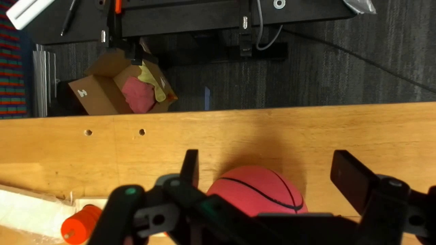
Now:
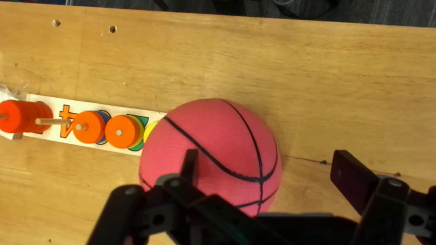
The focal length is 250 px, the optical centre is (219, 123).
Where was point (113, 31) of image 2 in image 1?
[142, 134]
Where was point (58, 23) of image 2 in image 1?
[89, 133]
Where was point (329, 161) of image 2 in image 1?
[342, 213]
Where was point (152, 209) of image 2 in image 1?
on the gripper
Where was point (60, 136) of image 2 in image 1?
hidden
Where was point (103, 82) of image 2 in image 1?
[142, 177]
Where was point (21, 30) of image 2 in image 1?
[55, 142]
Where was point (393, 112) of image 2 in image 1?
[384, 170]
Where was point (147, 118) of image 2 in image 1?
hidden
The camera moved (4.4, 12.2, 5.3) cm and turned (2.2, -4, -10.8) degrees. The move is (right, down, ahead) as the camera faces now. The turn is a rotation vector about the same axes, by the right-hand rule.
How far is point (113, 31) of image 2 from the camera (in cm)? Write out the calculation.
Same point in image 1: (142, 134)
Lens distortion: small
With the camera's turn undone = (142, 134) rotated by (-2.2, 4, 10.8) degrees = (159, 131)
Parallax in y = 131 − 31 = 100 px
Pixels from centre = 131 − 123 = 8 px
Depth = (focal length × move down − pixels from centre × move ahead) ÷ parallax = (250 × 12.2 − 8 × 5.3) ÷ 100 = (3050 − 42.4) ÷ 100 = 3007.6 ÷ 100 = 30.1 cm
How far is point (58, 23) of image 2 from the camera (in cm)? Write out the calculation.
Same point in image 1: (89, 133)
Lens distortion: small
With the camera's turn undone = (89, 133) rotated by (-2.2, 4, 10.8) degrees = (110, 120)
Parallax in y = 120 − 23 = 97 px
Pixels from centre = 120 − 123 = -3 px
Depth = (focal length × move down − pixels from centre × move ahead) ÷ parallax = (250 × 12.2 − (-3) × 5.3) ÷ 97 = (3050 − (-15.9)) ÷ 97 = 3065.9 ÷ 97 = 31.6 cm
